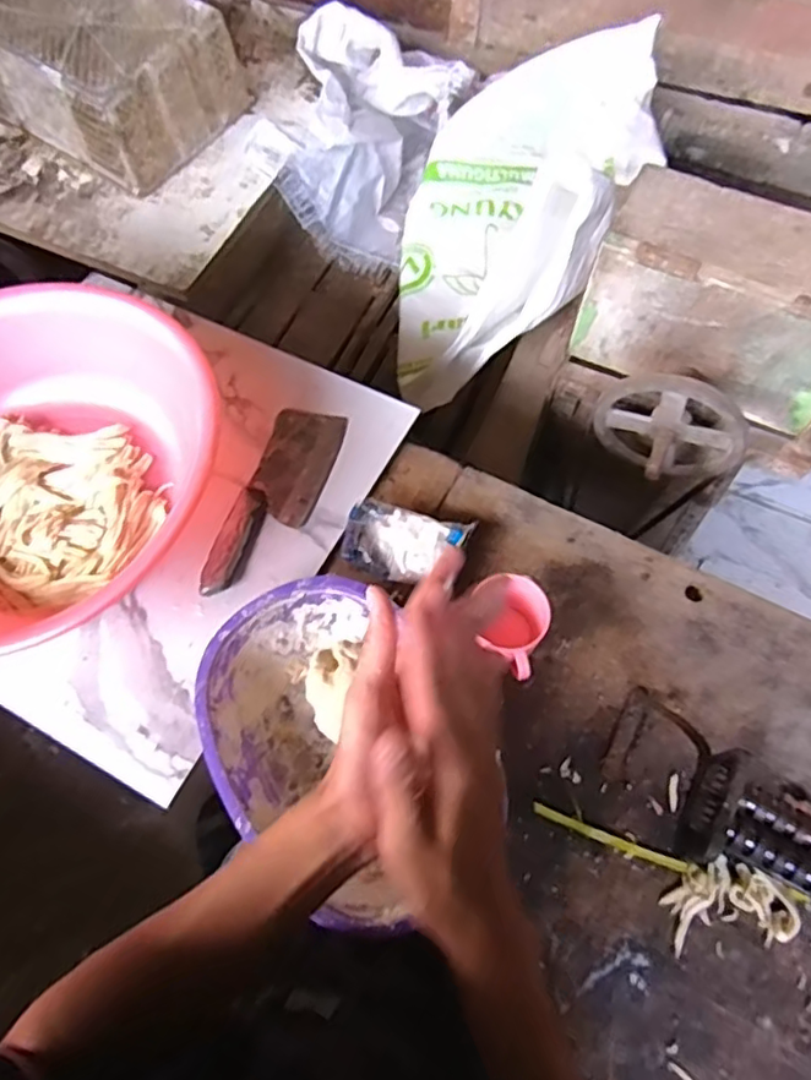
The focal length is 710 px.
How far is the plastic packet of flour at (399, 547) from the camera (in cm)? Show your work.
Edges: (348, 517), (463, 545)
Real size ~ 12.3 cm
Apparent size = sqrt((463 - 348)**2 + (545 - 517)**2) = 118 px
Depth = focal length * real size / apparent size = 710 * 12.3 / 118 = 74.0 cm
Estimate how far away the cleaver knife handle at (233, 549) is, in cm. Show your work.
Edges: (257, 489), (208, 596)
Real size ~ 12.5 cm
Apparent size = sqrt((257 - 208)**2 + (596 - 489)**2) = 118 px
Depth = focal length * real size / apparent size = 710 * 12.5 / 118 = 75.2 cm
